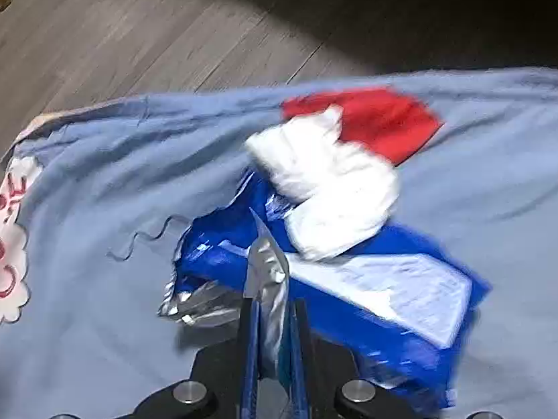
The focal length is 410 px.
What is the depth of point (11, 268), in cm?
26.2
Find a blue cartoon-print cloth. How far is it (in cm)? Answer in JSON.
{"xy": [547, 192], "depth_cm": 19.4}
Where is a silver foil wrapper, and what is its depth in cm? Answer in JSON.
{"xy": [269, 272], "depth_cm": 12.4}
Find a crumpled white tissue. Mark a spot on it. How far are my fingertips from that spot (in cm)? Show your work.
Where the fingertips would meet: at (276, 328), depth ≈ 12.9 cm
Crumpled white tissue: at (333, 185), depth ≈ 20.3 cm
Ahead = object depth - fingertip depth = 20.3 - 12.9 = 7.4 cm
Right of the fingertips ≈ 2.9 cm
Down from the fingertips ≈ -5.1 cm
Distance = sqrt(ahead^2 + right^2 + down^2) = sqrt(7.4^2 + 2.9^2 + (-5.1)^2) = 9.4 cm
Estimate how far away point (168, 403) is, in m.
0.074
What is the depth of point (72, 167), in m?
0.268
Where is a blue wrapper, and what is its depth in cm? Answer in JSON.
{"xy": [380, 292], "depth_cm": 15.9}
